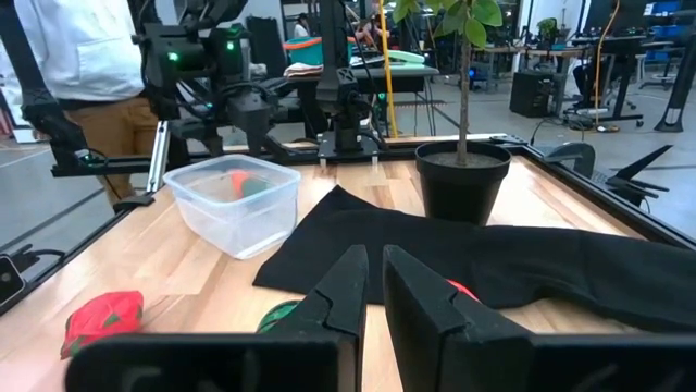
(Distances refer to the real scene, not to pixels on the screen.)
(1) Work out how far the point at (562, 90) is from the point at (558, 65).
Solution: 0.284m
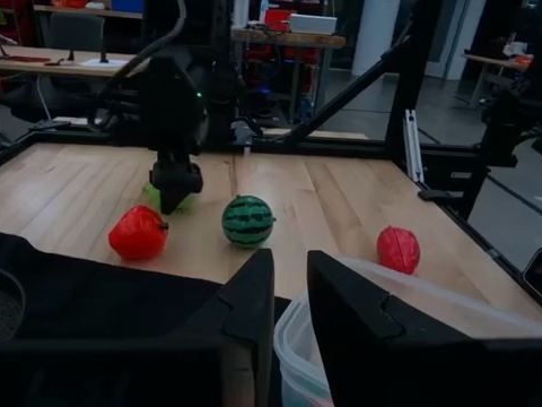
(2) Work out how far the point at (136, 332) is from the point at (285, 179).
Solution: 0.413m
